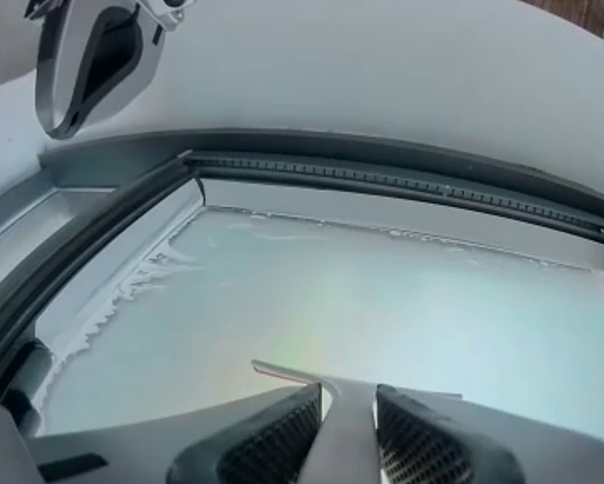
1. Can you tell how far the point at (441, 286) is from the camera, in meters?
About 0.270m from the camera.
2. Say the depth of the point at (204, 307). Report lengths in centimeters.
About 26.5cm from the camera.
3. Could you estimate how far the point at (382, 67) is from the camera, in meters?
The point at (382, 67) sits about 0.322m away.
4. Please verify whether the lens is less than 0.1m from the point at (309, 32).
no
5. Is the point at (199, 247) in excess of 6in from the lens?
yes
